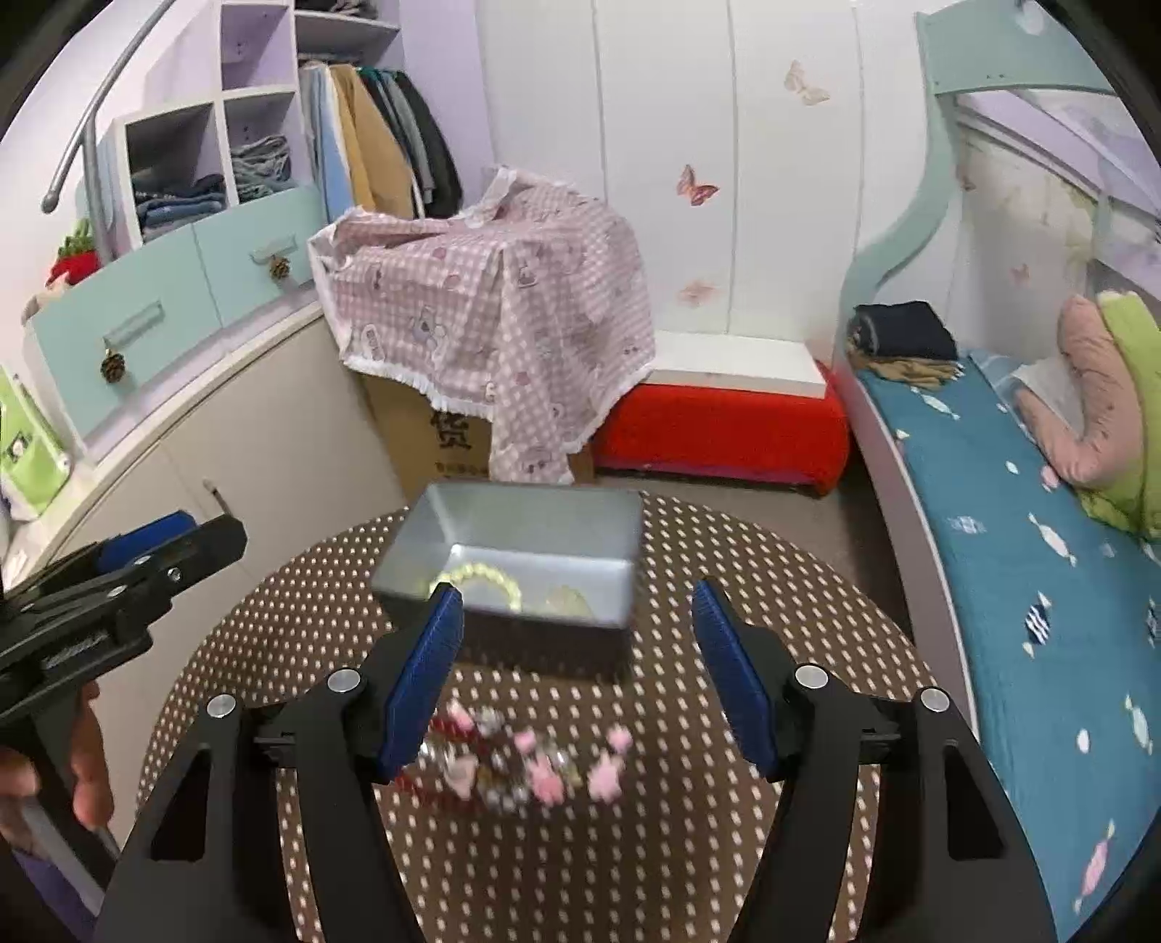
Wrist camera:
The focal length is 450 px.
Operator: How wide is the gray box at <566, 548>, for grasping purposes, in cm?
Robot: 11.2cm
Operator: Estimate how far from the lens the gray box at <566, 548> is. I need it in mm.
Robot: 309mm
